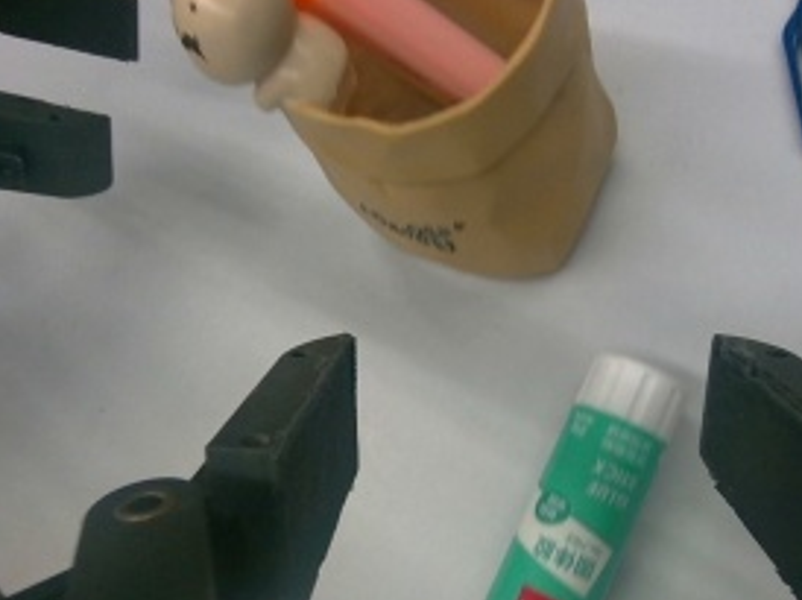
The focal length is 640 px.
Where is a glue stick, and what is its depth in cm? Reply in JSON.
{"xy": [563, 542], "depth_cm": 14.1}
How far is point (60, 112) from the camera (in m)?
0.15
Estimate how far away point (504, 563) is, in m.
0.15
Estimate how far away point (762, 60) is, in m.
0.19
